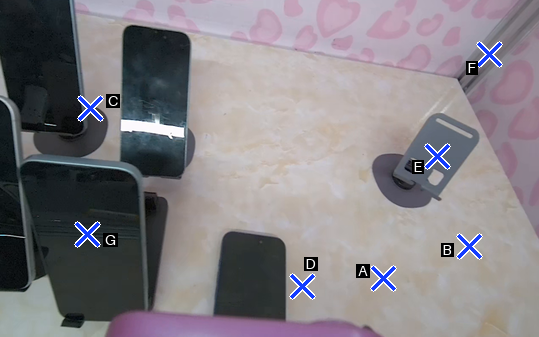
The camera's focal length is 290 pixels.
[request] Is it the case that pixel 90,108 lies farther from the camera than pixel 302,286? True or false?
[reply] True.
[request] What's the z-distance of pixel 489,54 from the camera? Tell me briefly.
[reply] 56.6 cm or so.
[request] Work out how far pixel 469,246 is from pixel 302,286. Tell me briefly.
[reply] Looks like 23.3 cm.
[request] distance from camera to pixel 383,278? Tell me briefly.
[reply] 33.4 cm, roughly.
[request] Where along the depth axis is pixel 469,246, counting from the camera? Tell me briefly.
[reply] Maybe 38.7 cm.
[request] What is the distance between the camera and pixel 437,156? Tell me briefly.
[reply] 35.8 cm from the camera.
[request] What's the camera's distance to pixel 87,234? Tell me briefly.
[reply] 18.2 cm or so.
